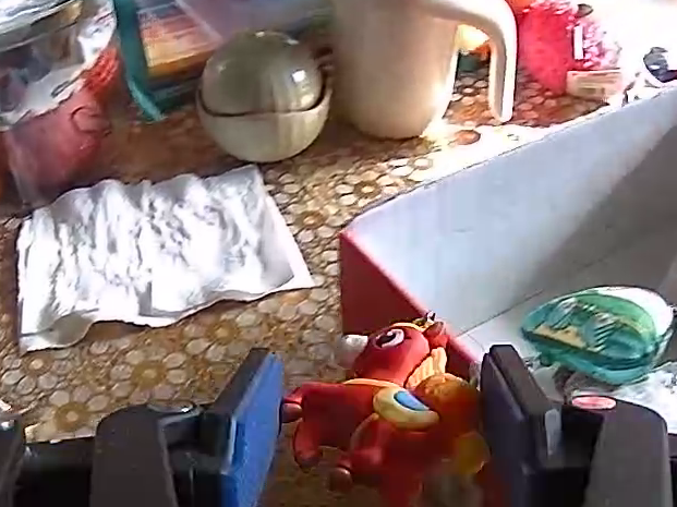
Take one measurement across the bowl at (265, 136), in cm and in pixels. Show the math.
True size: about 8.0 cm
Edge pixels: (207, 131), (325, 121)
Size in pixels = sqrt((325 - 207)^2 + (131 - 121)^2) = 118 px
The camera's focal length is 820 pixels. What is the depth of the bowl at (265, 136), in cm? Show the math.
Distance from the camera = focal length * true size / size in pixels = 820 * 8.0 / 118 = 55.6 cm
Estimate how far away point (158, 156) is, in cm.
57.7
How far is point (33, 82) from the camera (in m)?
0.501
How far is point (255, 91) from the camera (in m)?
0.528
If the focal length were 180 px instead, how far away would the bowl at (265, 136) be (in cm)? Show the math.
Distance from the camera = focal length * true size / size in pixels = 180 * 8.0 / 118 = 12.2 cm
